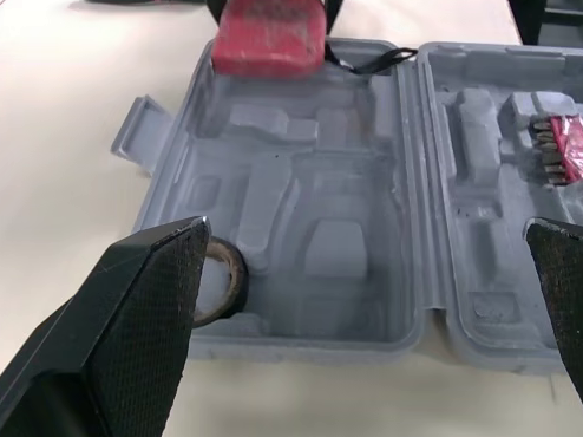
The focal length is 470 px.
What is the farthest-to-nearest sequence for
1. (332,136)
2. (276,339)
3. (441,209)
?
(332,136)
(441,209)
(276,339)

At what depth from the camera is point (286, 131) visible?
0.809 ft

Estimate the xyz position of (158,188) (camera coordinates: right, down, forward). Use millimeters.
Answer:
(-61, -14, 220)

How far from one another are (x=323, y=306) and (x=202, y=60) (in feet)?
0.560

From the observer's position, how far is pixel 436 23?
33.0 centimetres

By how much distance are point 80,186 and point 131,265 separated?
18.8 cm

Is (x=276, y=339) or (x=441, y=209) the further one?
(x=441, y=209)

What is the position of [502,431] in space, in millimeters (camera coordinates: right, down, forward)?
(73, 74, 159)

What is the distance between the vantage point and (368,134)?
0.246 meters

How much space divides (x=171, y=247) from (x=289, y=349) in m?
0.090

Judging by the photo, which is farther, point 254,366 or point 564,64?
point 564,64

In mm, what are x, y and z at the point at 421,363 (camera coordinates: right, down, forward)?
(49, 54, 175)

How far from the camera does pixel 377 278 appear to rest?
0.641 feet

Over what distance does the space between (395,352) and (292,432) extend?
0.045 meters

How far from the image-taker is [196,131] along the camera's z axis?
0.829 ft

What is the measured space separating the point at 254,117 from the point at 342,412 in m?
0.149

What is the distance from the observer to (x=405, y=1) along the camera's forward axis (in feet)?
1.154

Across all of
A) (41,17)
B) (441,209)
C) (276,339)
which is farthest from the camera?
(41,17)

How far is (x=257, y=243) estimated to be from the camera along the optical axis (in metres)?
0.204

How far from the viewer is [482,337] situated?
16.3 cm

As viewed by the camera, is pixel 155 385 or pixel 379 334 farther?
pixel 379 334

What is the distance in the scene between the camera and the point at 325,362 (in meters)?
0.164

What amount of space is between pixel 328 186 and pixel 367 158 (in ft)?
0.087
